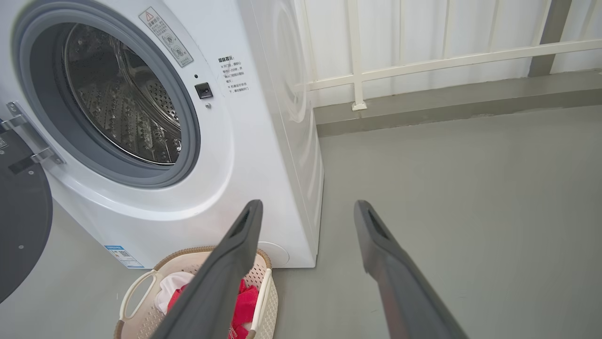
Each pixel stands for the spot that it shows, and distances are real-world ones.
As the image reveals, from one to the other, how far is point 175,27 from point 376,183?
2.490 feet

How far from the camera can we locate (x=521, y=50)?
1073 millimetres

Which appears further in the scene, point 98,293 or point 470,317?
point 98,293

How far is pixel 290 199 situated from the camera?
0.464 metres

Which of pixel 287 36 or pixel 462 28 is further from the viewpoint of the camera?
pixel 462 28

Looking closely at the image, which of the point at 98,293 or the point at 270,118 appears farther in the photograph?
the point at 98,293

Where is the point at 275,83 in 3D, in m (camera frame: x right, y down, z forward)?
(-0.043, -0.182, 0.386)

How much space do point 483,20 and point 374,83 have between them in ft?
1.834

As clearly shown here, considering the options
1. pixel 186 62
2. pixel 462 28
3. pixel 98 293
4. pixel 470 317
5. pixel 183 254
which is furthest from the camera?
pixel 462 28

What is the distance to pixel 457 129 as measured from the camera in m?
1.066

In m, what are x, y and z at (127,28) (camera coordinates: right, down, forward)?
(-0.255, -0.239, 0.321)

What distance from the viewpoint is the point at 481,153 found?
34.57 inches

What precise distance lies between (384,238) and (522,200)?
2.799 ft

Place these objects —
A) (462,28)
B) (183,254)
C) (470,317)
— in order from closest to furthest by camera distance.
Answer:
(470,317)
(183,254)
(462,28)

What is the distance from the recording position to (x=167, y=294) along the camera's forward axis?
53.0cm

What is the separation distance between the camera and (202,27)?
296mm

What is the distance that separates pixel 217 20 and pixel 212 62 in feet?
0.175

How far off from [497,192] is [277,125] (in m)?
0.742

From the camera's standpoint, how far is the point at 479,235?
23.85 inches

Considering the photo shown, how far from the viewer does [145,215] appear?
0.568 meters

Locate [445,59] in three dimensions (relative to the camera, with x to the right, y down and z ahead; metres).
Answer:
(0.717, -0.655, 1.111)

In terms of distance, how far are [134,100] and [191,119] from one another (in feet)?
1.832

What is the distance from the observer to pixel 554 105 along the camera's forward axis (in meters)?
1.006
